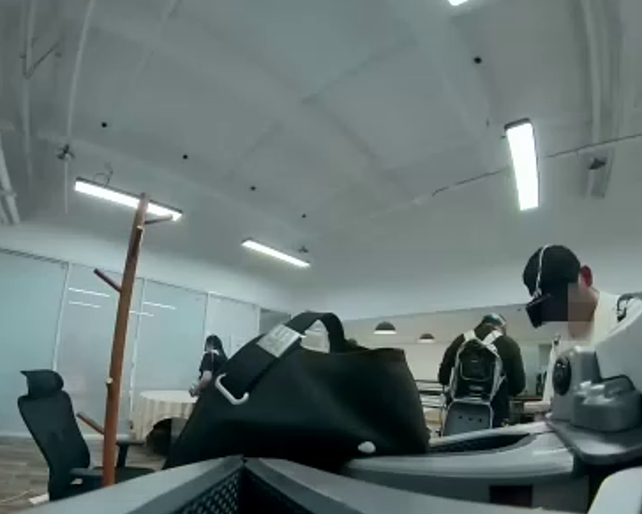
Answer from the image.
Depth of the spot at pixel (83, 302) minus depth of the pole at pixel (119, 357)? ~1.99 m
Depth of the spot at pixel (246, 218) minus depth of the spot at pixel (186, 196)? ~0.75 m
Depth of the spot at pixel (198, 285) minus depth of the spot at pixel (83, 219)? ~1.17 m
